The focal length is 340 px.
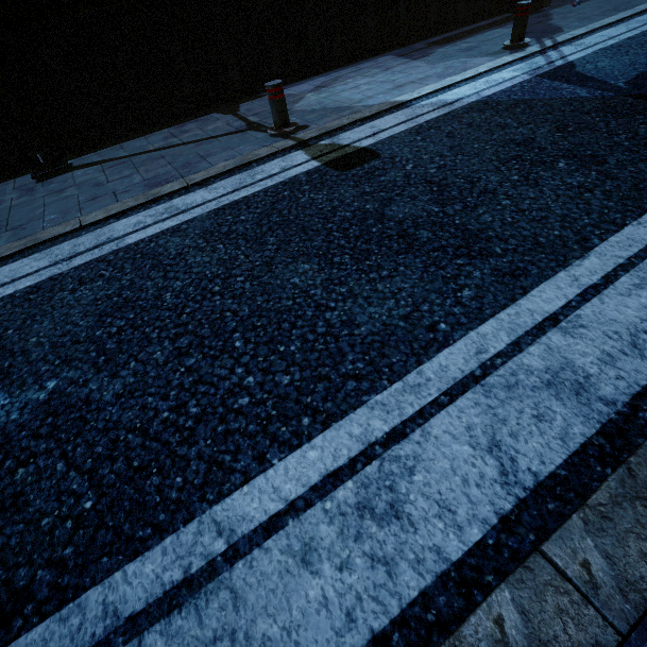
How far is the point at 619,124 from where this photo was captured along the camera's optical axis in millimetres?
3452

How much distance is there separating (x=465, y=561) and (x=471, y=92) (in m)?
5.74

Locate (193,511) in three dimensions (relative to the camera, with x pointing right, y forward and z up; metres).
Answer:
(-0.57, 1.48, -0.82)

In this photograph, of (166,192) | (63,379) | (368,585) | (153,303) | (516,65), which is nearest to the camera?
(368,585)

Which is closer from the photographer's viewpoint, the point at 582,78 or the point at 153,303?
the point at 153,303

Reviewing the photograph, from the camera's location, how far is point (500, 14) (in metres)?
8.86

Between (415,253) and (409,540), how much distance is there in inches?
72.4

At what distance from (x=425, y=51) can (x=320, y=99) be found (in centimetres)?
323

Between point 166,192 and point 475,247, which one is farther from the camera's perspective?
point 166,192

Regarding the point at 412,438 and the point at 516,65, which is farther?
the point at 516,65

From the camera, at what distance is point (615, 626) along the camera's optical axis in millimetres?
1049

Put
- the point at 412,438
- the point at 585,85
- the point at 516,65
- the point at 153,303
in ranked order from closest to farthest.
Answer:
the point at 412,438 → the point at 153,303 → the point at 585,85 → the point at 516,65

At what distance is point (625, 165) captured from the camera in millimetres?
2908

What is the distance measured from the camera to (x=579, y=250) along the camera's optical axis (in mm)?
2264

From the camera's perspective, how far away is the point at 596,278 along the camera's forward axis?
2.07 metres

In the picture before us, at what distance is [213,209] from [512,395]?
3.18m

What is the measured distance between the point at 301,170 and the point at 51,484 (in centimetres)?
354

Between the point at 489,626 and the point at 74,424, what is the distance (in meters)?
2.13

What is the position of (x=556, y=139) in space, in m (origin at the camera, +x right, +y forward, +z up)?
(2.34, 3.44, 1.85)

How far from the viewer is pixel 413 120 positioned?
4.45m

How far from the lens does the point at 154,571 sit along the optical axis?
1.35 m

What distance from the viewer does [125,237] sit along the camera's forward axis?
3.40 metres

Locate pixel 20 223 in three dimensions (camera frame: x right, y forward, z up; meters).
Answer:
(-3.64, 4.06, 1.20)
